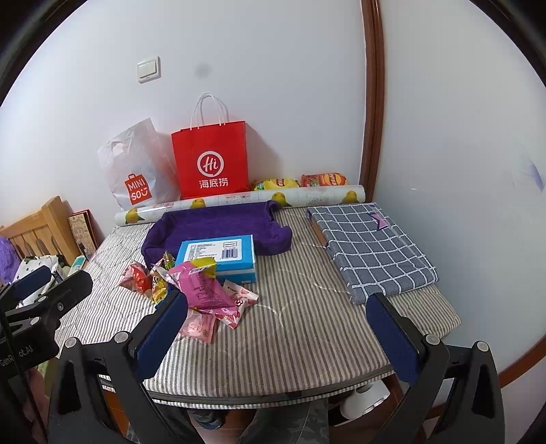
<question>Camera-to-spot at pixel (270, 319) range?</question>
<answer>33.0 cm</answer>
<question>The spot at pixel (402, 193) is it farther from camera than the spot at pixel (113, 300)? Return a boolean.</question>
<answer>true</answer>
<question>When you look at this picture and think about how far things are from the camera, which would you say is nearer, the spot at pixel (343, 158) or the spot at pixel (231, 56)?</question>
<answer>the spot at pixel (231, 56)</answer>
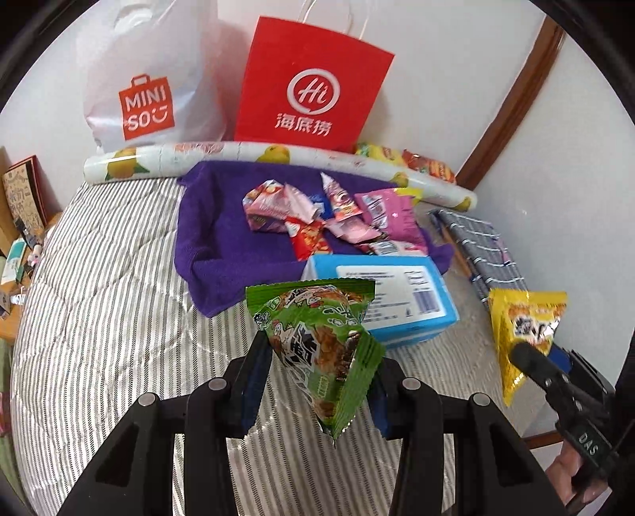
<question>Camera-to-spot at pixel (297, 461) range?</question>
<answer>15.9 cm</answer>
<question>The spot at pixel (135, 250) is it farther from camera than the spot at pixel (353, 232)? Return a boolean.</question>
<answer>false</answer>
<question>When you look at this picture and think about how far things are from the camera, which would you say is nearer, the spot at pixel (166, 318) or the spot at pixel (141, 379)?</question>
<answer>the spot at pixel (141, 379)</answer>
